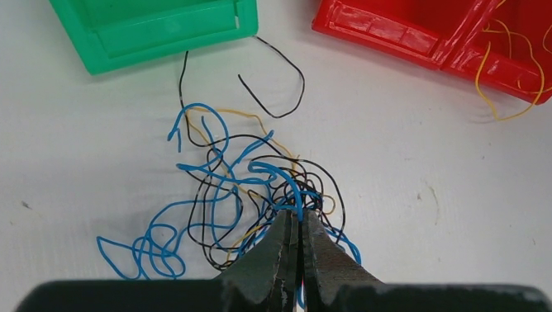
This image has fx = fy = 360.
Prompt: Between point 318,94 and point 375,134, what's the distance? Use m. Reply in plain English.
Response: Best guess: 0.062 m.

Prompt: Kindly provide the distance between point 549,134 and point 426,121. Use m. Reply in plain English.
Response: They're about 0.154 m apart.

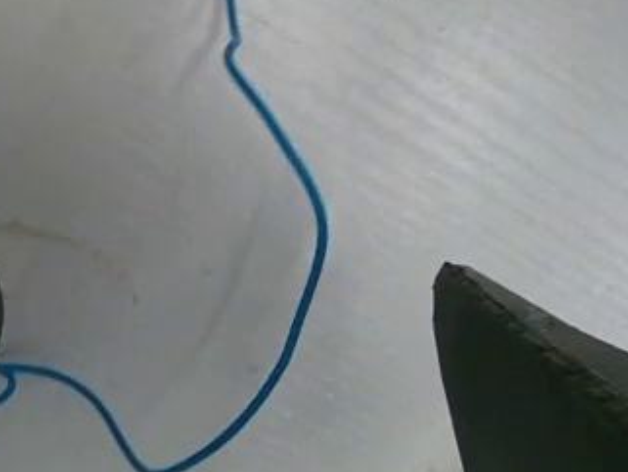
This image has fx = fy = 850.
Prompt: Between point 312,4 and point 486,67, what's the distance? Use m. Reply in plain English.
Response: Best guess: 0.042 m.

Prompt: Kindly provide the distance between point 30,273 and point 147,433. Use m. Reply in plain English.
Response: They're about 0.047 m apart.

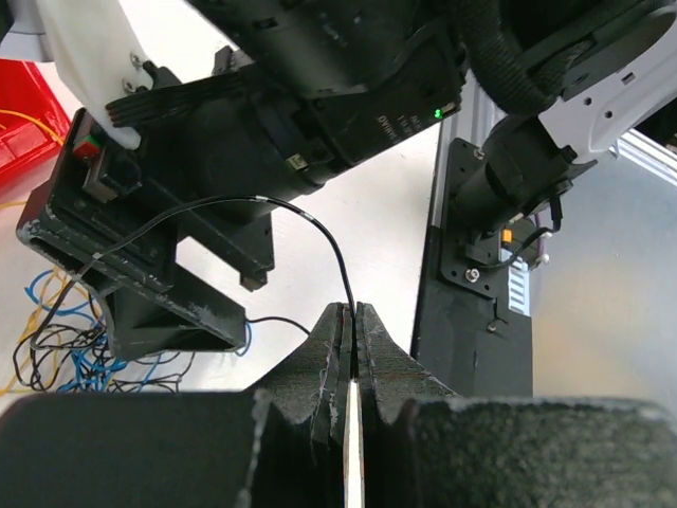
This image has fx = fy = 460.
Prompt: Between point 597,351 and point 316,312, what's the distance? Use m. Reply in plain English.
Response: Best guess: 0.326 m.

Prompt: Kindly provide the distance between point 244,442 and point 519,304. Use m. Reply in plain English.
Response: They're about 0.485 m apart.

